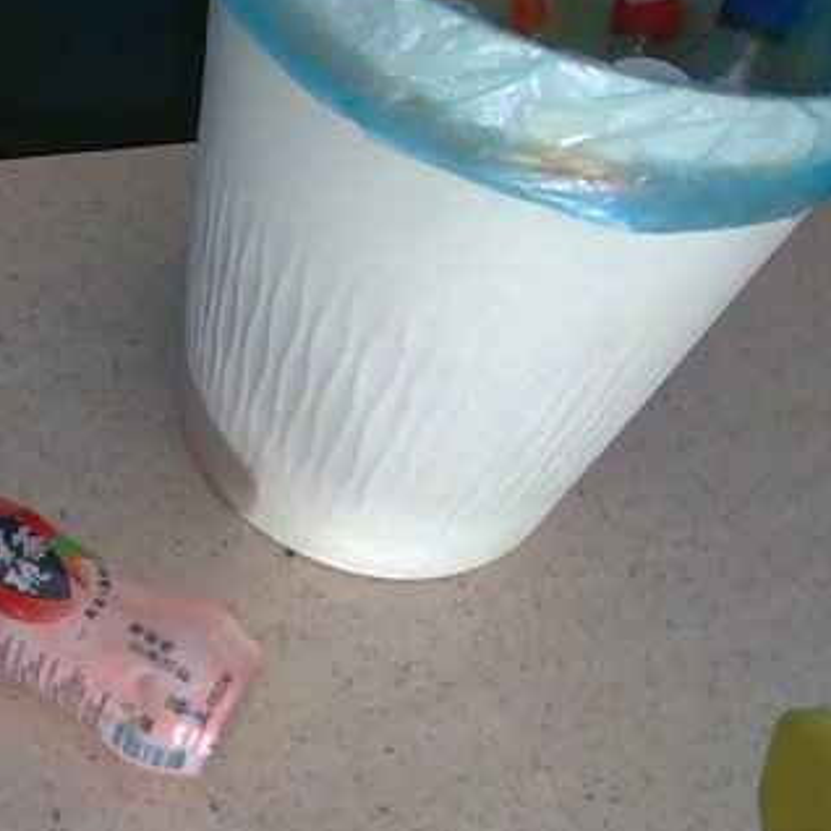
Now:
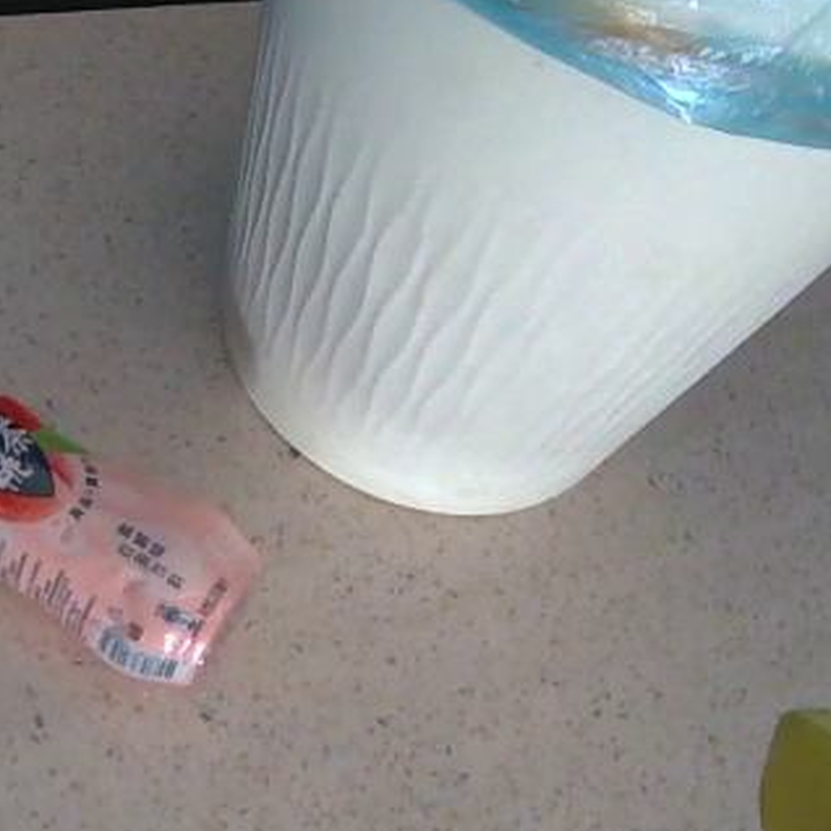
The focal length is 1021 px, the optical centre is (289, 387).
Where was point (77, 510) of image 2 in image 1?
[91, 611]
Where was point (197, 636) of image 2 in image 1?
[204, 727]
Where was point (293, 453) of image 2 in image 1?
[290, 554]
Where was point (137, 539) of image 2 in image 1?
[147, 636]
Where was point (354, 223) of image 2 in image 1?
[338, 341]
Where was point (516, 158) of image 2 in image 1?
[475, 282]
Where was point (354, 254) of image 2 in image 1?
[339, 369]
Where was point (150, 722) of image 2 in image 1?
[161, 814]
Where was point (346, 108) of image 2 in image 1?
[327, 242]
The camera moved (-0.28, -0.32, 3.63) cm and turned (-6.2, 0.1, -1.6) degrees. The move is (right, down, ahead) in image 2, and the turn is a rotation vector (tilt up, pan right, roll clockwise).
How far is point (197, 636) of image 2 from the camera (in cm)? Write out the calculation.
In image 1: (204, 727)
Lens distortion: small
Without the rotation = (204, 727) rotated by (6.2, -0.1, 1.6) degrees = (197, 606)
Parallax in y = 606 - 636 = -30 px
Pixels from centre = 606 - 387 = 219 px
Depth = (focal length * move down - pixels from centre * move ahead) / parallax = (1021 * (-0.32) - 219 * 3.63) / (-30) = (-326.72 - 794.97) / (-30) = -1121.69 / (-30) = 37.4 cm
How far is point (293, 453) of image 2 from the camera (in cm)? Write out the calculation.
In image 1: (290, 554)
Lens distortion: small
Without the rotation = (290, 554) rotated by (6.2, -0.1, 1.6) degrees = (285, 442)
Parallax in y = 442 - 453 = -11 px
Pixels from centre = 442 - 387 = 55 px
Depth = (focal length * move down - pixels from centre * move ahead) / parallax = (1021 * (-0.32) - 55 * 3.63) / (-11) = (-326.72 - 199.65) / (-11) = -526.37 / (-11) = 47.9 cm
